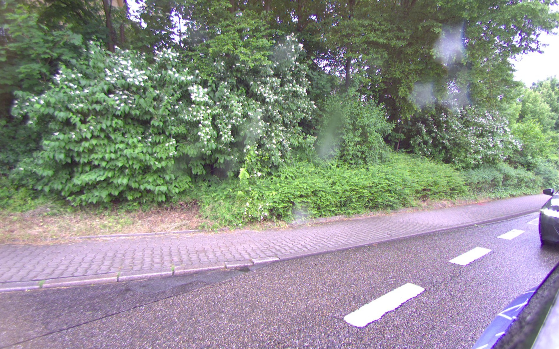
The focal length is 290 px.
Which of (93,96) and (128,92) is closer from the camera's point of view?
(93,96)

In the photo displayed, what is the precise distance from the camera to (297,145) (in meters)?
8.58

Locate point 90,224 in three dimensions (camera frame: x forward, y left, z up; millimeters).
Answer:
(5811, 3731, -1044)

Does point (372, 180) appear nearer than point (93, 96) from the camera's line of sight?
No

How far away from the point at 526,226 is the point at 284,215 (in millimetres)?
6637

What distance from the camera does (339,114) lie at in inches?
350

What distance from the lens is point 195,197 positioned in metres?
7.10

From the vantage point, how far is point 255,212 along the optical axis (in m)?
6.52

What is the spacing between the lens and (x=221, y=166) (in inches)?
288

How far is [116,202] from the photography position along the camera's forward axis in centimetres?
682

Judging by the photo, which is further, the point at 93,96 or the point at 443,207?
the point at 443,207

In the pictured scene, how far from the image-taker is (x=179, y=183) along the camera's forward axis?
270 inches

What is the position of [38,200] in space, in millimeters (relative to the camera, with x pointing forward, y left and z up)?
(6169, 5071, -607)

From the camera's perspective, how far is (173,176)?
6.43 m

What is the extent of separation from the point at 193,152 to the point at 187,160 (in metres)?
1.27

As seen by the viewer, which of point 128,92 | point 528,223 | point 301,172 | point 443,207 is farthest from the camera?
point 443,207

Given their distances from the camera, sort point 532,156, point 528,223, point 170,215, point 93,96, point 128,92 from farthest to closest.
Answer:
1. point 532,156
2. point 528,223
3. point 170,215
4. point 128,92
5. point 93,96

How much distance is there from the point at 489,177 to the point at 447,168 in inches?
112

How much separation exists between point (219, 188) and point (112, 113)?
2.83 m

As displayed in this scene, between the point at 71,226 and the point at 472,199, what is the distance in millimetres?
13541

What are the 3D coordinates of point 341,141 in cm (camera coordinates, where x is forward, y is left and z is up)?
(921, -209, 90)

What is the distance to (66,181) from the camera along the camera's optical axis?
6205 millimetres

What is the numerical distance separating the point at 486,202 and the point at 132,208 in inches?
508
